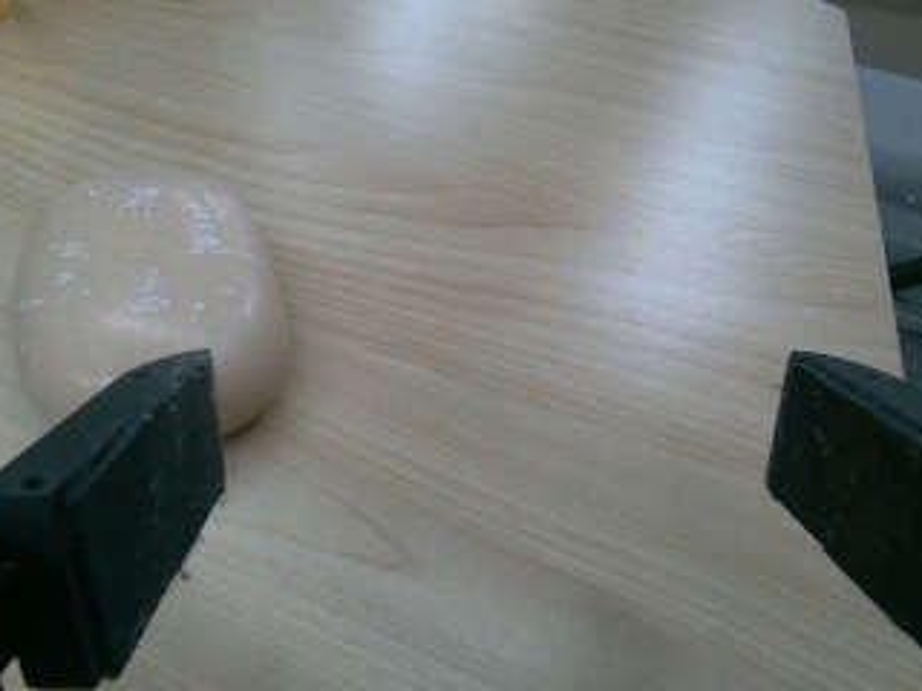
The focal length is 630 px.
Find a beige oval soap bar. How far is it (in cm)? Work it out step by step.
Position in the image: (148, 274)
Edges: (15, 300), (280, 300)
Apparent size = 280 - 15 = 265 px
Physical size ~ 5.5 cm
Depth = focal length * physical size / apparent size = 630 * 5.5 / 265 = 13.1 cm
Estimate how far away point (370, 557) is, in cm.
12.3
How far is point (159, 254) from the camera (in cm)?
14.2
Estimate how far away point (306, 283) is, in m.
0.178
